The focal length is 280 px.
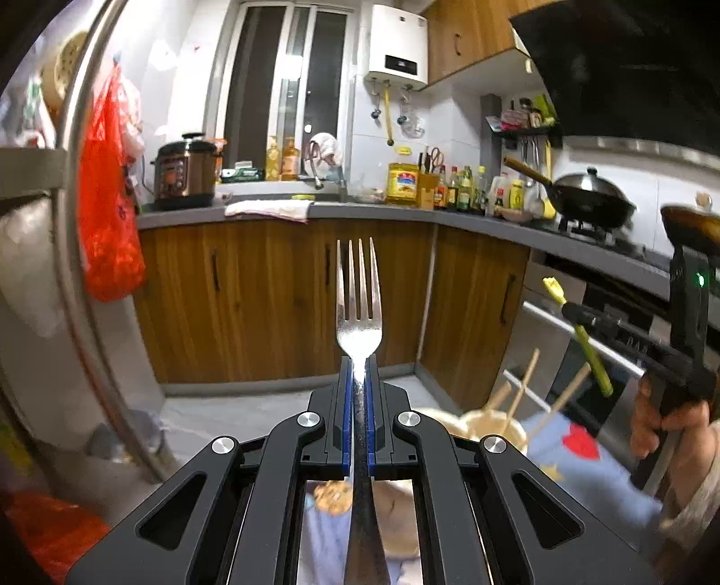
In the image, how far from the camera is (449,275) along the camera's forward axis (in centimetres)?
100.7

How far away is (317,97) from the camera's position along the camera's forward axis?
135.8 centimetres

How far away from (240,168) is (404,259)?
1005mm

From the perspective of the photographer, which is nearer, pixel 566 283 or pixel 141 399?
pixel 566 283

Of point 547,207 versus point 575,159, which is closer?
point 575,159

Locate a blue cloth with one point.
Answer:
[599,473]

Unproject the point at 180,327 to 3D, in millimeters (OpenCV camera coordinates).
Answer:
(-682, 113, 886)

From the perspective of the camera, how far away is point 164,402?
95.1 cm

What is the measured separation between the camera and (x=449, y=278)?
100.8 cm

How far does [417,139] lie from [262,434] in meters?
1.70

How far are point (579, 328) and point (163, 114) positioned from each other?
5.174 ft

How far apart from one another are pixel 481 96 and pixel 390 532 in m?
1.83

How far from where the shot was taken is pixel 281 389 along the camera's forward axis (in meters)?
1.13

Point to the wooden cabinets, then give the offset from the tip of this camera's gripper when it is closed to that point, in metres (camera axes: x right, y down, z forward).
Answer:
(270, 293), offset (-0.322, -0.050, 0.829)

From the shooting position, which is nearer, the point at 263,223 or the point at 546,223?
the point at 263,223

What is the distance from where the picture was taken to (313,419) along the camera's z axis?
0.08 metres

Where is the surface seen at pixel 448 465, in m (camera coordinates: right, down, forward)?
(0.022, 0.042, 0.058)

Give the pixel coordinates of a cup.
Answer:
[495,428]

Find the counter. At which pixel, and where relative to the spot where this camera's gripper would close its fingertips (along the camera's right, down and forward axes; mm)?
(405, 212), offset (167, -350, 854)

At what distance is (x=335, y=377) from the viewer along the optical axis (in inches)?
46.63

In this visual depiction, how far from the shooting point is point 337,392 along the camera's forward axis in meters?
0.09
